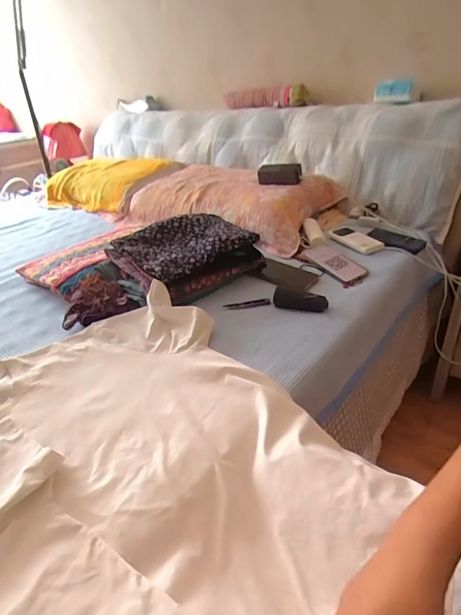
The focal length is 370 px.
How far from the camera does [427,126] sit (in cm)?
104.0

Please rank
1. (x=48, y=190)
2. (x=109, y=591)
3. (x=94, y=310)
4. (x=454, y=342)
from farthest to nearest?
(x=48, y=190) → (x=454, y=342) → (x=94, y=310) → (x=109, y=591)

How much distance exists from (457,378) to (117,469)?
106.6 centimetres

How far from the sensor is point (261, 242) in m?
1.03

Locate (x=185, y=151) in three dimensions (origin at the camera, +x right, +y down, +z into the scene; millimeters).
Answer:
(-191, -656, 1574)

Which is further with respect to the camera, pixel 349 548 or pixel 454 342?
pixel 454 342

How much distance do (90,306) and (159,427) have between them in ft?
1.12

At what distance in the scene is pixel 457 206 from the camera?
43.42 inches

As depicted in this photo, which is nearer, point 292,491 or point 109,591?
point 109,591

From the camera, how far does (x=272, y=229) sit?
1.01 meters

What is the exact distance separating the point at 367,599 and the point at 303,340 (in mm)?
452

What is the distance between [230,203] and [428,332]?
2.225ft

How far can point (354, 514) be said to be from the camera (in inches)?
16.02

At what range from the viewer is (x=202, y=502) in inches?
17.50

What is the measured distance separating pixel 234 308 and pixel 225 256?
123 millimetres

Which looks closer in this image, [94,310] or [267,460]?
[267,460]

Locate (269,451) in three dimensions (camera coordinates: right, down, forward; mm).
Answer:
(51, 190, 494)

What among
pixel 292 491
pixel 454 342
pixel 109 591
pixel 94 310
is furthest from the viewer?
pixel 454 342

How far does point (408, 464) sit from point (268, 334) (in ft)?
2.17

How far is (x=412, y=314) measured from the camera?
0.97 metres

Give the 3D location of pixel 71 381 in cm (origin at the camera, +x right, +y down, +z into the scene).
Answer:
(-26.4, 12.3, 62.2)

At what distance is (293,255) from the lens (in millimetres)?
988

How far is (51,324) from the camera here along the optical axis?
2.556 ft
